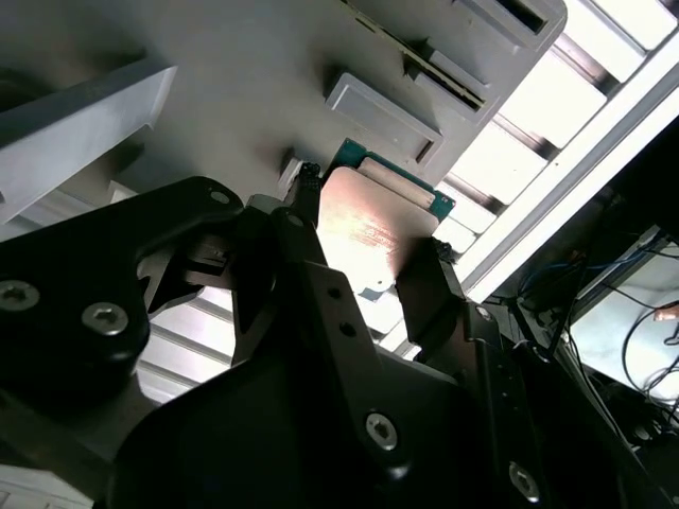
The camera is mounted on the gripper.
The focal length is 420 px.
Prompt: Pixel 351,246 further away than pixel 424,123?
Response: No.

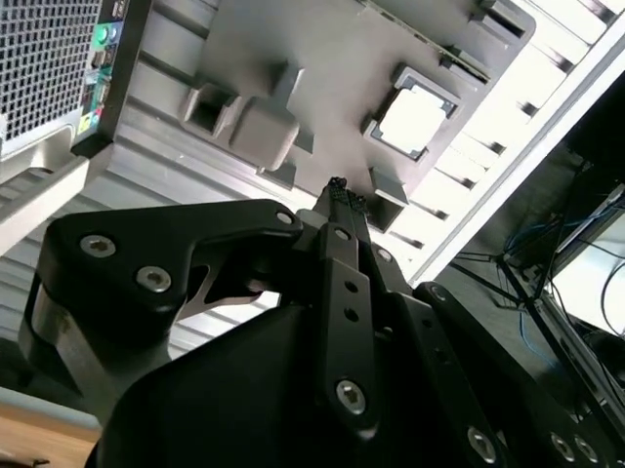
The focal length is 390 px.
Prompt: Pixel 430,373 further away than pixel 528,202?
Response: No.

